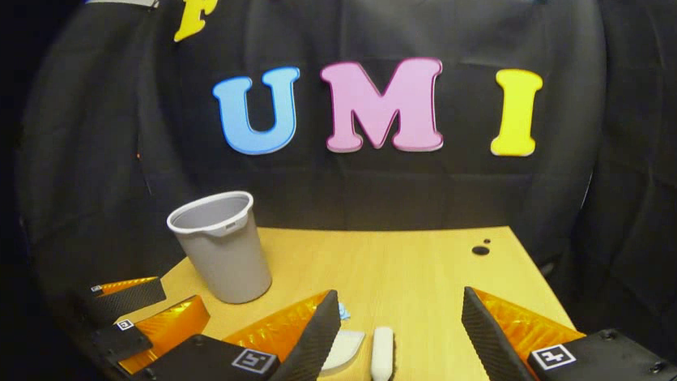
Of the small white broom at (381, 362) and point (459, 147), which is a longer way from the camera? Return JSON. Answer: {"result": "point (459, 147)"}
